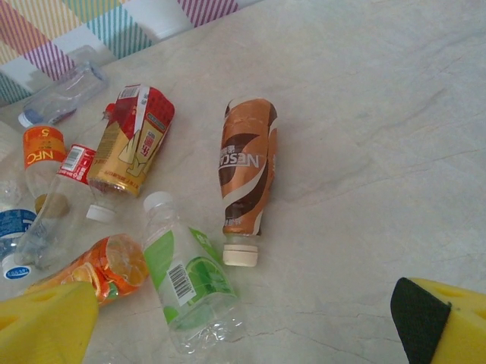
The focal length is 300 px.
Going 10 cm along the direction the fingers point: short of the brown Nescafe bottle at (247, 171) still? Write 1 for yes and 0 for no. 1
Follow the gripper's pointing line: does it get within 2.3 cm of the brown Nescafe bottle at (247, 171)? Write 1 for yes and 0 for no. 0
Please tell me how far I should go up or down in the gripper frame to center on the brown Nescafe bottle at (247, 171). 4.0 cm down
